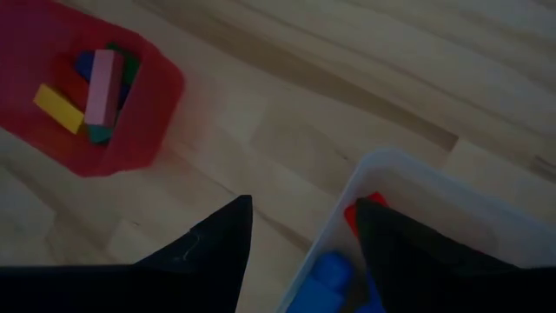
**Measure the sideways offset of the green block near (128, 66) from the jaws.**
left by 16.7 cm

**How far should I advance the hand so its fingertips are level with the long pink block near (105, 83)?**
18.5 cm

**Find: distance between gripper tips and the red plastic tub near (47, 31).**
35.5 cm

**Right or left: which way to slide the gripper toward the long pink block near (105, 83)?**
left

**How much reach is still needed along the approach axis to get level with the green block near (128, 66)?**
20.5 cm

